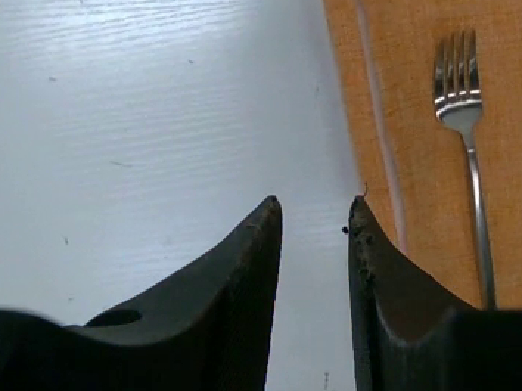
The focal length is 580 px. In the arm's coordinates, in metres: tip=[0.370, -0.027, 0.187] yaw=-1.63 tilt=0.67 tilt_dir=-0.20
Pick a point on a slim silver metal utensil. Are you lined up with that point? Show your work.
Slim silver metal utensil: at (457, 93)
Where the gripper would land if lowered straight down: (290, 101)
Error right in the image ≈ 0.091 m
Error up in the image ≈ 0.004 m
Image right, in the arm's axes = (cos(yaw), sin(yaw)) = (cos(-1.63), sin(-1.63)) = (-0.059, -0.998)
Image up, in the arm's axes = (-sin(yaw), cos(yaw)) = (0.998, -0.059)
Move = error right * image right + error up * image up = 0.091 * (-0.059, -0.998) + 0.004 * (0.998, -0.059) = (-0.001, -0.091) m
Target = tip + move = (0.370, -0.027) + (-0.001, -0.091) = (0.369, -0.118) m
Distance to move = sqrt((-0.001)^2 + (-0.091)^2) = 0.091 m
Lined up (within 0.02 m)? 0.091 >= 0.02, so no
